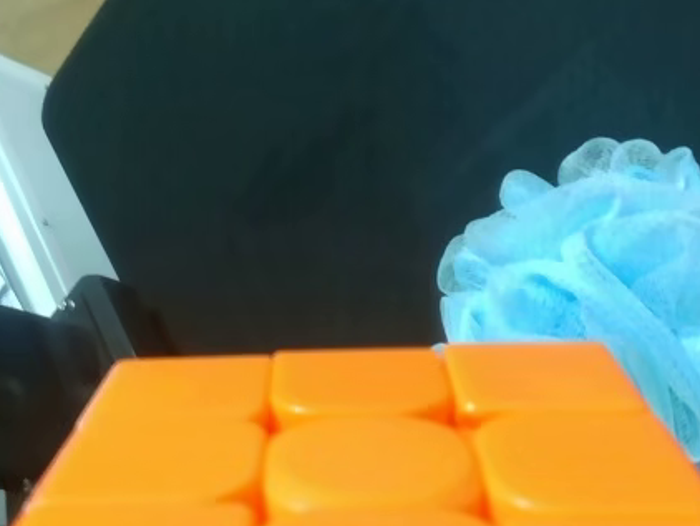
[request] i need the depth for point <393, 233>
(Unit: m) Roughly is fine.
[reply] About 0.48 m.
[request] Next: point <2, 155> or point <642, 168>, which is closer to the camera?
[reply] Point <642, 168>.
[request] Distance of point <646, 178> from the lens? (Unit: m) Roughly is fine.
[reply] About 0.32 m.
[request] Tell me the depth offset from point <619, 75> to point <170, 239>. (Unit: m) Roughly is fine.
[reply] About 0.15 m.
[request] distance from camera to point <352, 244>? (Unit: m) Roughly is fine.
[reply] About 0.49 m.
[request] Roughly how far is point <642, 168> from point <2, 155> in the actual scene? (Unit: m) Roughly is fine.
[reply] About 1.17 m.
